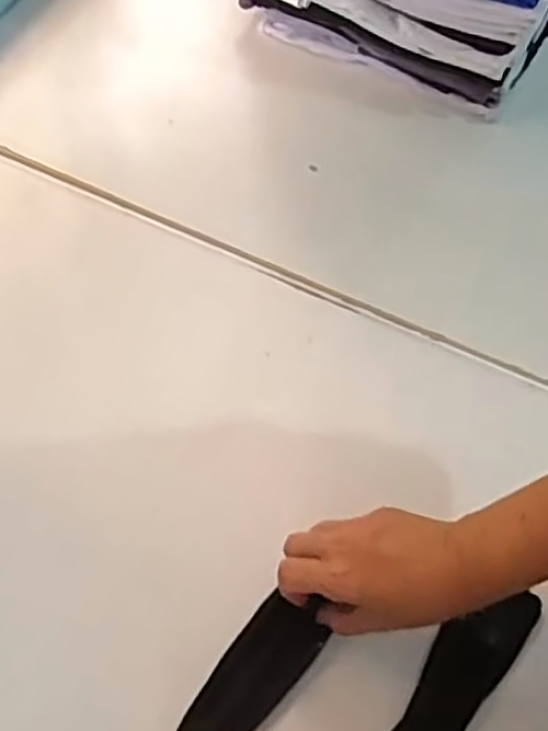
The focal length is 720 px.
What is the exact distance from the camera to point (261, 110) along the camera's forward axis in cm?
70.1

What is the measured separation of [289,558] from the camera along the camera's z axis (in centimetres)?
48.4

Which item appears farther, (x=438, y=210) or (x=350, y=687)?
(x=438, y=210)

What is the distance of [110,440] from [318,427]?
16.7 cm

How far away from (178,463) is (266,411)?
0.081 m

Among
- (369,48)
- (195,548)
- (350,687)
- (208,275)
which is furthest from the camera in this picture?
(369,48)

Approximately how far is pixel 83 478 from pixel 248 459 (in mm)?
130

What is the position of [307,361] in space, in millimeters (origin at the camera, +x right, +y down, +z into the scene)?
(27, -5, 598)

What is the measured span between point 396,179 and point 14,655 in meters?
0.501

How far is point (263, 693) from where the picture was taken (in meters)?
0.509

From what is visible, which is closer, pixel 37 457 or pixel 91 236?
pixel 37 457

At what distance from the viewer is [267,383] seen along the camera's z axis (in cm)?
59.3

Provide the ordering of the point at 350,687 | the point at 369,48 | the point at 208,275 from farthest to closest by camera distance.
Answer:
the point at 369,48
the point at 208,275
the point at 350,687

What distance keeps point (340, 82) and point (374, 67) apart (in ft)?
0.124

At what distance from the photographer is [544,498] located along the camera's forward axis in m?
0.417

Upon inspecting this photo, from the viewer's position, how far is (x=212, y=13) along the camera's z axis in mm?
781

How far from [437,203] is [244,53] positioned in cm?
28.4

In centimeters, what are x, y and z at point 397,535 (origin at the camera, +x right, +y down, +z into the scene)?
(7.5, 10.1, 45.8)

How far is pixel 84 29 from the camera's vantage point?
0.760m

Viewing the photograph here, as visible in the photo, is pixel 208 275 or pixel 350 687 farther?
pixel 208 275

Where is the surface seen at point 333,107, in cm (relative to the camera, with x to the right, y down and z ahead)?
(6.1, -26.3, 70.5)

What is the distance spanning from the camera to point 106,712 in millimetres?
520

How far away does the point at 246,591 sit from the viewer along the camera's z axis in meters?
0.555
